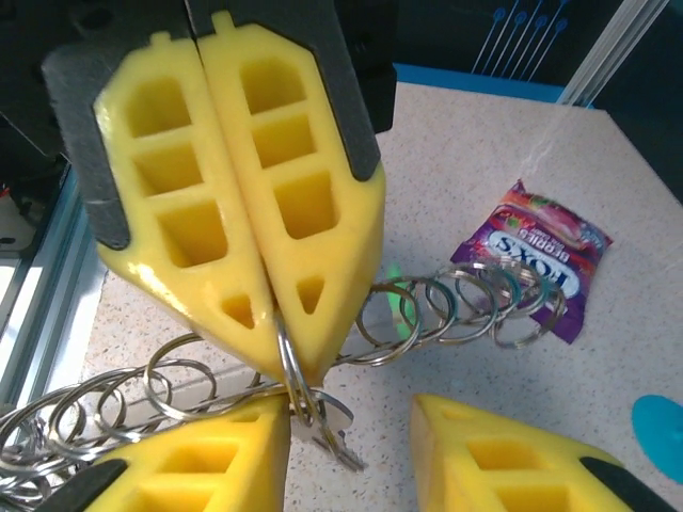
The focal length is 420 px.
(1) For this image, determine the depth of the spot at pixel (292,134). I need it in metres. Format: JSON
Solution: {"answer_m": 0.077}
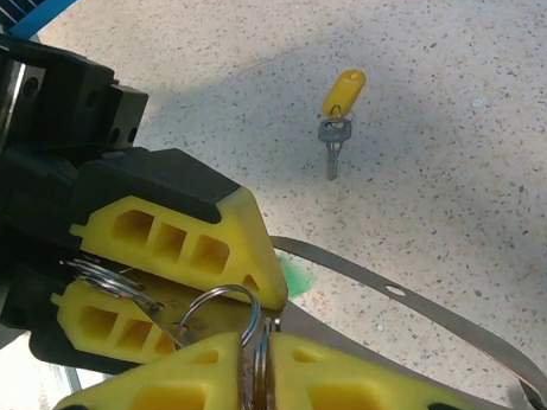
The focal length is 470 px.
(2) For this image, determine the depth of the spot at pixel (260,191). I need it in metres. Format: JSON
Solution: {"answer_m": 0.370}
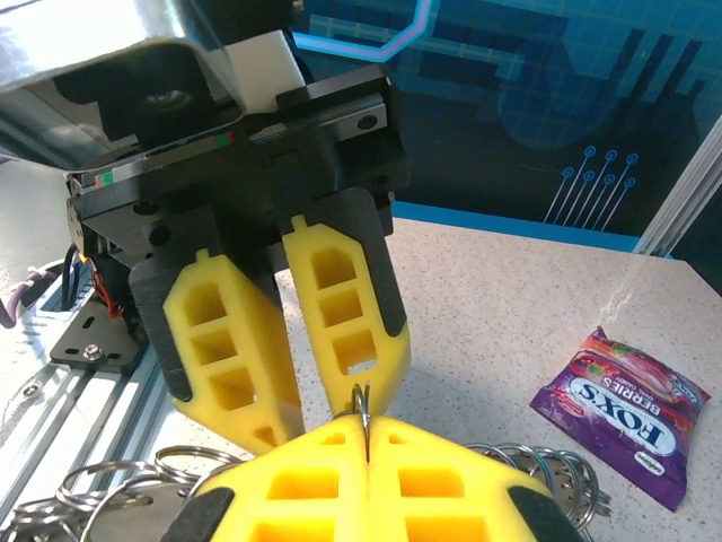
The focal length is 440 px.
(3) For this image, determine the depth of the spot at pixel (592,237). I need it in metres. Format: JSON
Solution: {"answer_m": 0.768}
